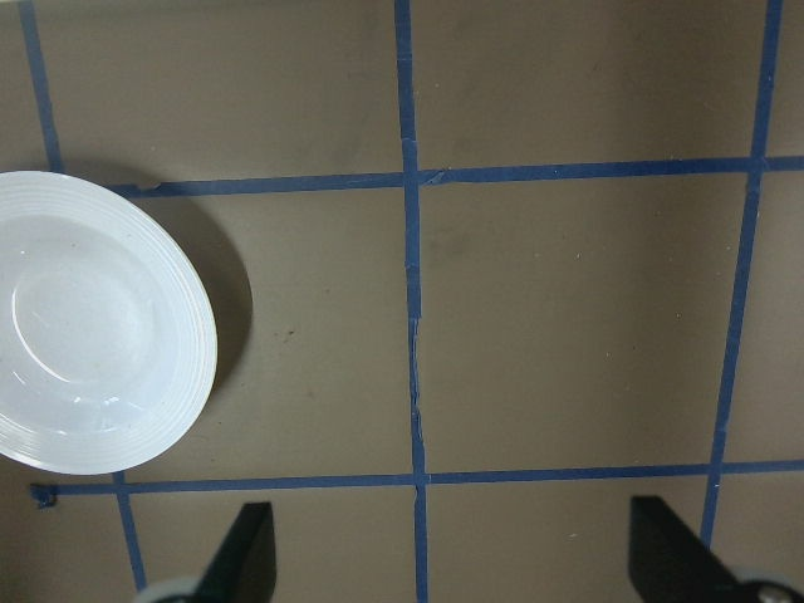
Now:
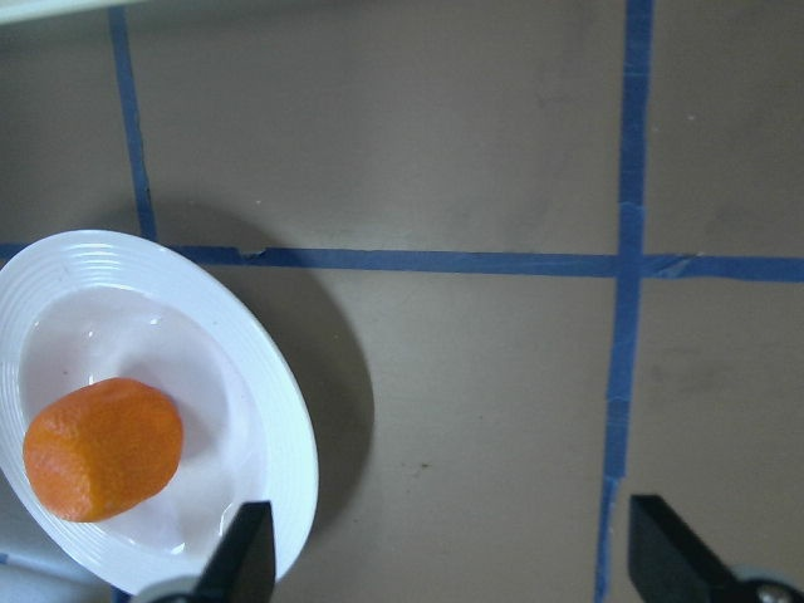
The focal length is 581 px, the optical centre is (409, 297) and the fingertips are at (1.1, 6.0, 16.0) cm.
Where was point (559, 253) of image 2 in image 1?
[369, 173]
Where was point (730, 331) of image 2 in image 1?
[470, 214]
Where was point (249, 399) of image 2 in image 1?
[156, 293]
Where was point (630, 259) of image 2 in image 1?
[411, 174]
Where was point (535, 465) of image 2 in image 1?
[365, 319]
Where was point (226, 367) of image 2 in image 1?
[138, 270]
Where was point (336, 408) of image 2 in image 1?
[221, 299]
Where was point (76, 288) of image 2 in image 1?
[12, 216]
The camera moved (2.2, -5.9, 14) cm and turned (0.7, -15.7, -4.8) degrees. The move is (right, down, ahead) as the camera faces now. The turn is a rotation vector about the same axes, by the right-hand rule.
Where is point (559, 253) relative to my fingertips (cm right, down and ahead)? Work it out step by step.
Match in image 1: (369, 173)
Lens distortion: small
With the camera's turn undone = (369, 173) rotated by (-0.7, 15.7, 4.8) degrees = (540, 182)
Shift in y = 182 − 253 = -71 px
Pixels from centre = 182 − 297 = -115 px
Depth = (focal length × move down − pixels from centre × move ahead) ÷ shift = (581 × (-5.9) − (-115) × 14) ÷ (-71) = (-3427.9 − (-1610)) ÷ (-71) = -1817.9 ÷ (-71) = 25.6 cm
Right of the camera = (x − centre x) × depth ÷ focal length = (559 − 409) × 25.6 ÷ 581 = 6.6 cm
Down from the camera = (y − centre y) × depth ÷ focal length = (253 − 297) × 25.6 ÷ 581 = -1.9 cm
Offset = (right, down, depth) − fingertips = (6.6, -1.9, 25.6) − (1.1, 6.0, 16.0) = (5.5, -7.9, 9.6) cm
Between the fingers? no
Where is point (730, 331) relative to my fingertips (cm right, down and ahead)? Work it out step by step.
Match in image 1: (470, 214)
Lens distortion: small
With the camera's turn undone = (470, 214) rotated by (-0.7, 15.7, 4.8) degrees = (647, 228)
Shift in y = 228 − 331 = -103 px
Pixels from centre = 228 − 297 = -69 px
Depth = (focal length × move down − pixels from centre × move ahead) ÷ shift = (581 × (-5.9) − (-69) × 14) ÷ (-103) = (-3427.9 − (-966)) ÷ (-103) = -2461.9 ÷ (-103) = 23.9 cm
Right of the camera = (x − centre x) × depth ÷ focal length = (730 − 409) × 23.9 ÷ 581 = 13.2 cm
Down from the camera = (y − centre y) × depth ÷ focal length = (331 − 297) × 23.9 ÷ 581 = 1.4 cm
Offset = (right, down, depth) − fingertips = (13.2, 1.4, 23.9) − (1.1, 6.0, 16.0) = (12.1, -4.6, 7.9) cm
Between the fingers? no
